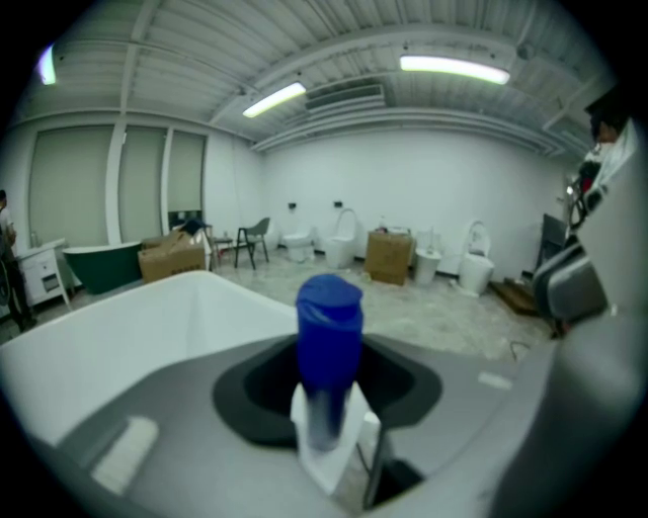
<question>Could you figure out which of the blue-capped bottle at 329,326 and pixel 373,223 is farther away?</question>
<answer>pixel 373,223</answer>
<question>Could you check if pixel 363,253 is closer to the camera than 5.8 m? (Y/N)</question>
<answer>Y</answer>
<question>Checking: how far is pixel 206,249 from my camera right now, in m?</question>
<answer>approx. 1.543 m</answer>
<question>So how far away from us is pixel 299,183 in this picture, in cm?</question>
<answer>approx. 307.0 cm</answer>
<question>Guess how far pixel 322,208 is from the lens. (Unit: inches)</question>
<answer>approx. 115.7 in</answer>
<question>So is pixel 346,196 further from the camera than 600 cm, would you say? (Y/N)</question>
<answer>N</answer>
